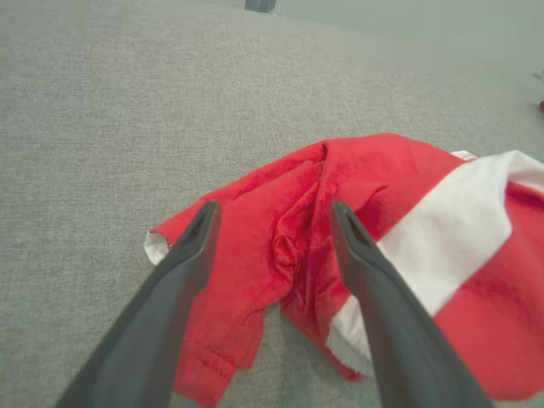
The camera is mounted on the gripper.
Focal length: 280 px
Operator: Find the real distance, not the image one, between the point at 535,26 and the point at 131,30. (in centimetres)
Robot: 111.6 centimetres
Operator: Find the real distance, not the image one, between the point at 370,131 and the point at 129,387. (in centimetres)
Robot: 22.3 centimetres
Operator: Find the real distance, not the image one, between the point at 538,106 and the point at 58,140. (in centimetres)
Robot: 51.1 centimetres
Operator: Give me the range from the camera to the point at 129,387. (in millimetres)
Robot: 55 millimetres
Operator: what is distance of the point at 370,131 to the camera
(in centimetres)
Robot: 22.4 centimetres
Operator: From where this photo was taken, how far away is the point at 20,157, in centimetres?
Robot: 14.4 centimetres
